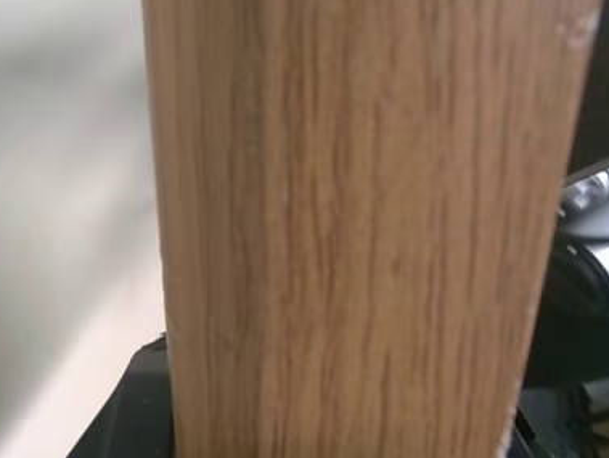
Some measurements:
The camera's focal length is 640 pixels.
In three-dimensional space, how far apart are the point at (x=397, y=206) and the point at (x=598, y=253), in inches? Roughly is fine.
Roughly 14 inches.
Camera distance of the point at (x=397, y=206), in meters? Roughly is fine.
Roughly 0.05 meters.
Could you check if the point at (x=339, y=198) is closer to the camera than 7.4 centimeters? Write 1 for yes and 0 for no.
1
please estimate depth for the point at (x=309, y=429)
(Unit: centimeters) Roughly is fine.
Roughly 5 centimeters.
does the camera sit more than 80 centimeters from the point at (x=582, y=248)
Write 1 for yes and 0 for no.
0
